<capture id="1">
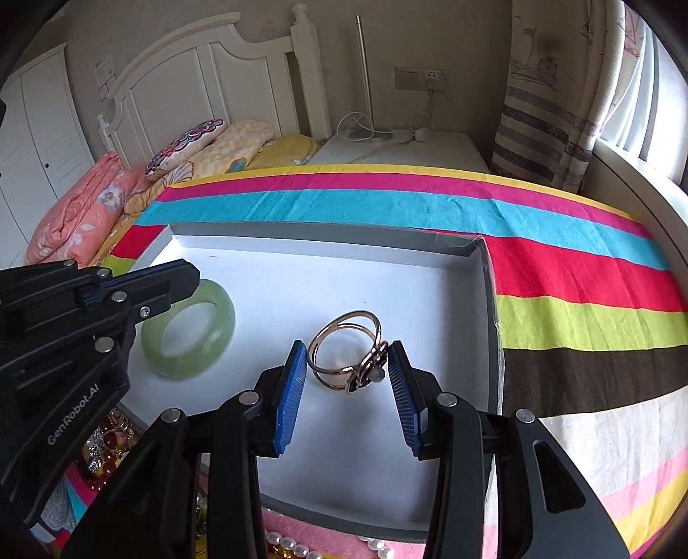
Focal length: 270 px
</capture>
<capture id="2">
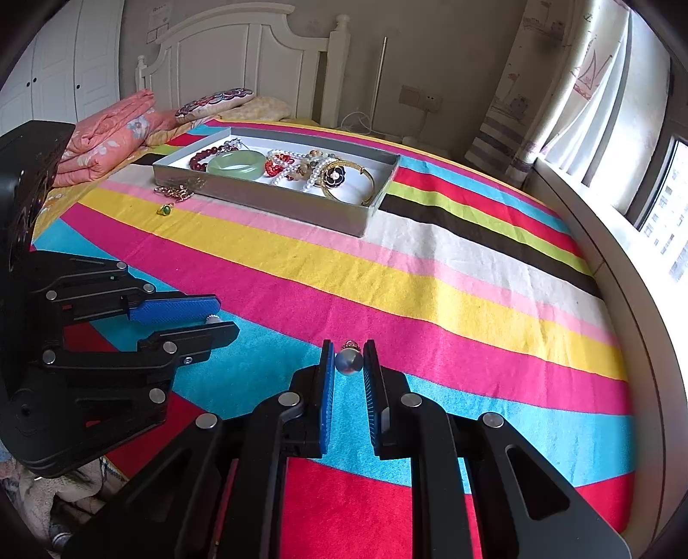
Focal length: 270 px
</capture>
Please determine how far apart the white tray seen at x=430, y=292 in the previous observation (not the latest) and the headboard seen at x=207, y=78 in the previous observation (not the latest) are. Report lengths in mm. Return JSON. {"estimate_mm": 1245}
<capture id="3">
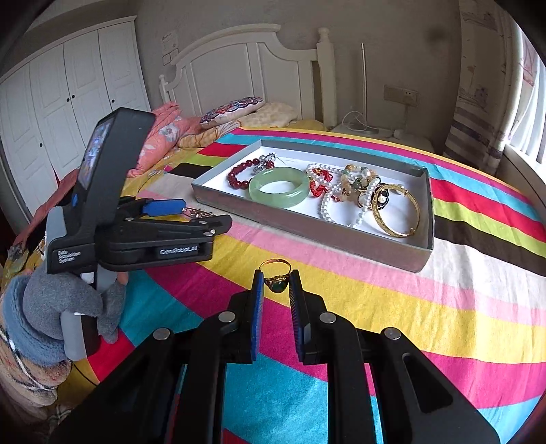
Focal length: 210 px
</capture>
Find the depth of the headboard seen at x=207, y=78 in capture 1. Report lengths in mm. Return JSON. {"estimate_mm": 755}
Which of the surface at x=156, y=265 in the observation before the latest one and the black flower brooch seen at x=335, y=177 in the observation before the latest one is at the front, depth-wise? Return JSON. {"estimate": "surface at x=156, y=265 in the observation before the latest one"}
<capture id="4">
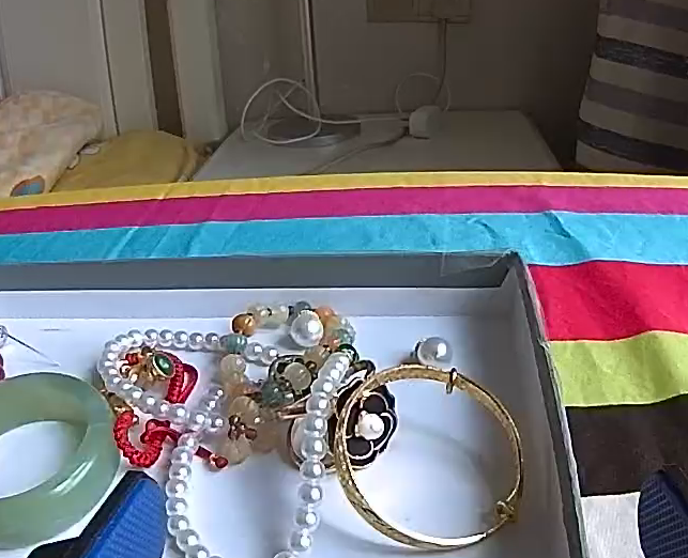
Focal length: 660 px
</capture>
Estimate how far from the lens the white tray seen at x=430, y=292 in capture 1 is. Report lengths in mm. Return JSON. {"estimate_mm": 171}
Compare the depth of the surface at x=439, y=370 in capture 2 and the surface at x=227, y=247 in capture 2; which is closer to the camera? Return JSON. {"estimate": "surface at x=439, y=370 in capture 2"}
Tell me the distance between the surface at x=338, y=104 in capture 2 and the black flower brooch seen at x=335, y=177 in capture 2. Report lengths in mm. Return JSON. {"estimate_mm": 1005}
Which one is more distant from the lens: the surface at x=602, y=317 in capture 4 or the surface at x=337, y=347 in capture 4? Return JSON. {"estimate": "surface at x=602, y=317 in capture 4"}
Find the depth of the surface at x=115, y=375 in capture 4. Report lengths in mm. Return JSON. {"estimate_mm": 247}
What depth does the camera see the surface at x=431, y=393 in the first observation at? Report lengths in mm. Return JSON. {"estimate_mm": 81}
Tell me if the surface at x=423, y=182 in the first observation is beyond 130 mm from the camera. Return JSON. {"estimate": true}
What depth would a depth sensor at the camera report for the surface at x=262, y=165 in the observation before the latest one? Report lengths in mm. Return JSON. {"estimate_mm": 312}
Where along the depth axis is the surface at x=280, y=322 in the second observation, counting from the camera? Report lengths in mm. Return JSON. {"estimate_mm": 166}
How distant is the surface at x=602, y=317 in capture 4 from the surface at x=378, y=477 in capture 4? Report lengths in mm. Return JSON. {"estimate_mm": 138}
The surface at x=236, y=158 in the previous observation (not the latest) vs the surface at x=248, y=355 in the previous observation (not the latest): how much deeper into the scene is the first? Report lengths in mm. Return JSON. {"estimate_mm": 266}
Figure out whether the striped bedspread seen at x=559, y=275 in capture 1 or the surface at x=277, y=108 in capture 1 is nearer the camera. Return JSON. {"estimate": "striped bedspread seen at x=559, y=275 in capture 1"}
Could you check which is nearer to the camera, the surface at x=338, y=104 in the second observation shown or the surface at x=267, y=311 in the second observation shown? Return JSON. {"estimate": "surface at x=267, y=311 in the second observation shown"}
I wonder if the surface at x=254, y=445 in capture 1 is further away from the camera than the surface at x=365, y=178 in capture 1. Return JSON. {"estimate": false}
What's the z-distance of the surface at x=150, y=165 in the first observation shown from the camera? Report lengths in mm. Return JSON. {"estimate_mm": 736}
